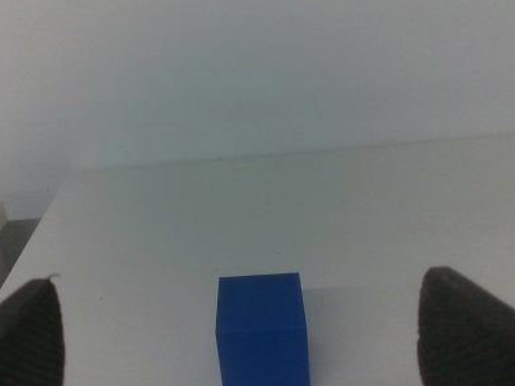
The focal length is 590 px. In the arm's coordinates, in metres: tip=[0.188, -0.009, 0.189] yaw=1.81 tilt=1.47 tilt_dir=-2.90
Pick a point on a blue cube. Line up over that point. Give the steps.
Blue cube: at (262, 332)
Going straight down, the gripper lands: below the picture
Offset right in the picture ≈ 0.010 m
Offset up in the picture ≈ 0.145 m
Picture right, in the arm's axes = (cos(yaw), sin(yaw)) = (cos(1.81), sin(1.81)) = (-0.237, 0.972)
Picture up, in the arm's axes = (-sin(yaw), cos(yaw)) = (-0.972, -0.237)
Move = offset right × picture right + offset up × picture up = 0.010 × (-0.237, 0.972) + 0.145 × (-0.972, -0.237) = (-0.143, -0.025) m
New position = tip + move = (0.188, -0.009) + (-0.143, -0.025) = (0.045, -0.034) m
Length of the move = √((-0.143)² + (-0.025)²) = 0.145 m
Lined up to begin with (within 0.02 m)? 0.145 ≥ 0.02, so no
